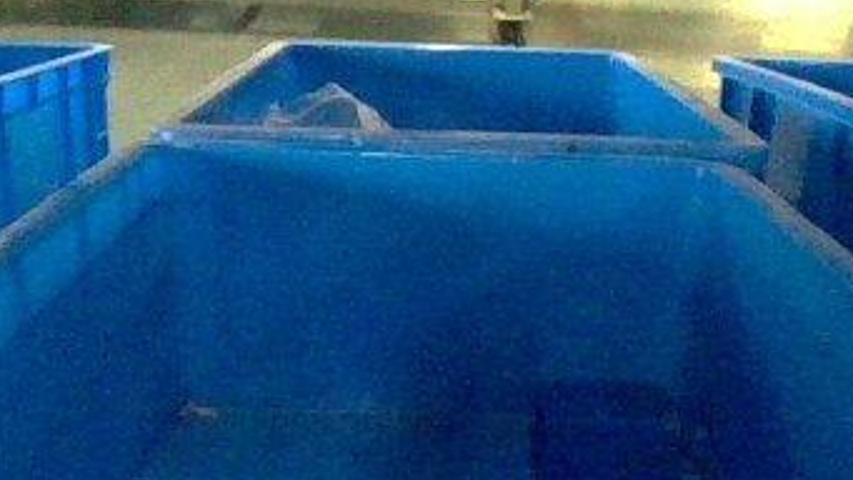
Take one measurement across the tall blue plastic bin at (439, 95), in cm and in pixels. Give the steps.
Actual size ≈ 35.4 cm
Edge pixels: (219, 81), (723, 115)
Apparent size = √((723 - 219)² + (115 - 81)²) = 505 px
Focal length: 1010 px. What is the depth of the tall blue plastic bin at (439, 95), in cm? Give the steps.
Distance from the camera = focal length · actual size / apparent size = 1010 · 35.4 / 505 = 70.8 cm
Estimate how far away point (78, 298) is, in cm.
42.3
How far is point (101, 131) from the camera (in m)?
0.966
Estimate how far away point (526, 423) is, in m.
0.574
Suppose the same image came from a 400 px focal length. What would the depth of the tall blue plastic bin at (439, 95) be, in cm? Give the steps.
Distance from the camera = focal length · actual size / apparent size = 400 · 35.4 / 505 = 28.0 cm
